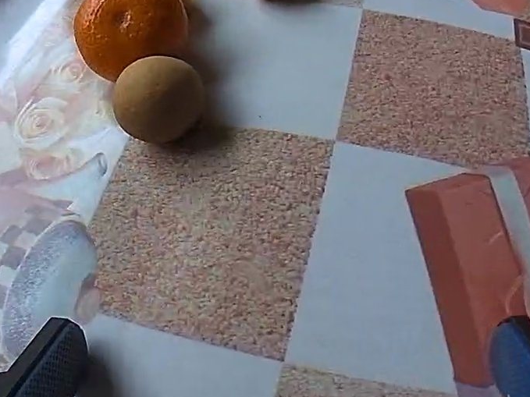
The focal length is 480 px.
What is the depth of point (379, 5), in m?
0.179
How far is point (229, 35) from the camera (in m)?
0.170
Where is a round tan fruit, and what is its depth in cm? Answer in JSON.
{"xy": [157, 95], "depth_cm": 12.8}
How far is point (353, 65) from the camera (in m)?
0.161
